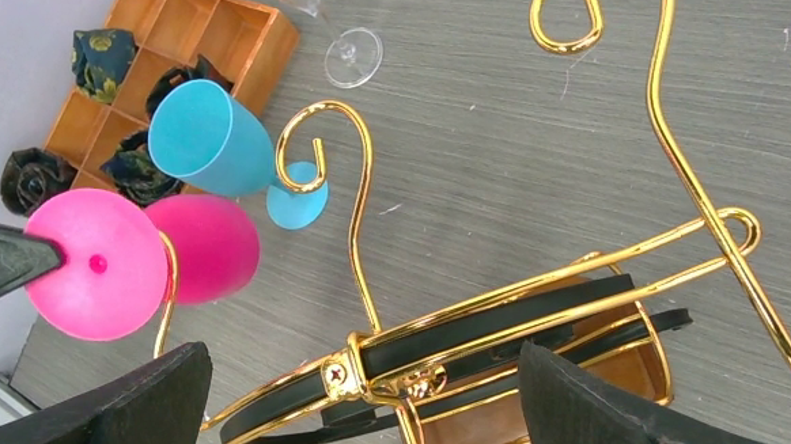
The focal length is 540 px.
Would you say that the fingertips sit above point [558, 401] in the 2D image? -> yes
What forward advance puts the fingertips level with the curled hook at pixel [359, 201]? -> roughly 12.8 in
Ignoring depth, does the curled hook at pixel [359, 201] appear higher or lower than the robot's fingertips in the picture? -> higher
